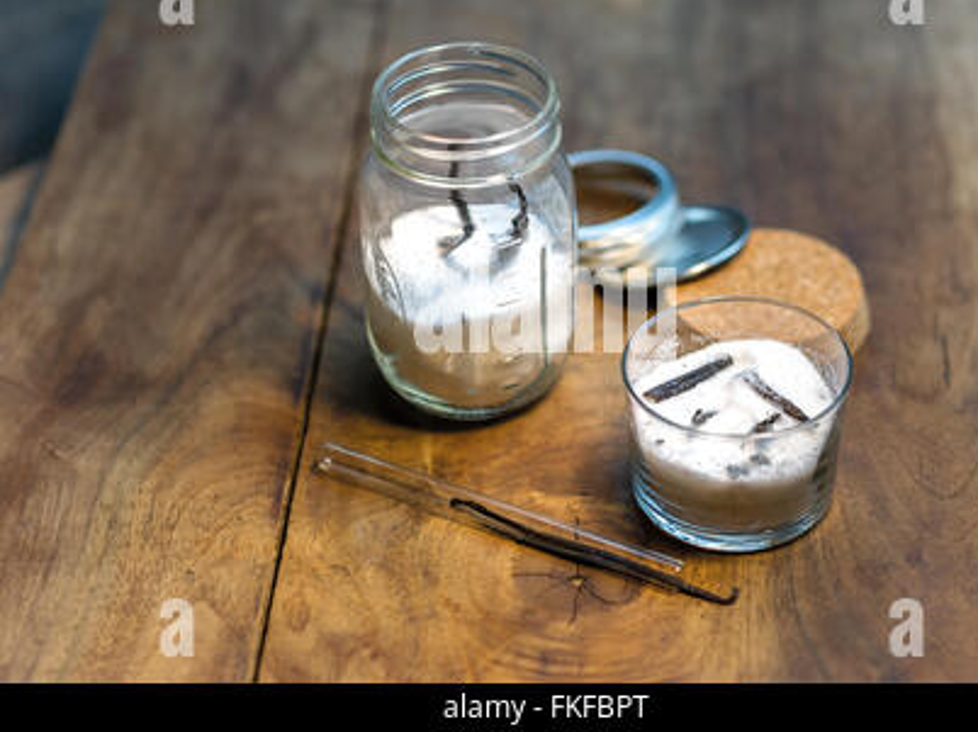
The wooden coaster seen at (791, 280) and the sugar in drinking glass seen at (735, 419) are 13.3 centimeters apart.
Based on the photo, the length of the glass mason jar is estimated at 14.0 centimeters.
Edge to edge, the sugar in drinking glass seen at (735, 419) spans 9.1 centimeters.
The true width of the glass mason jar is 7.8 centimeters.
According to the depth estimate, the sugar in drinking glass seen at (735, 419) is 70.3 centimeters from the camera.
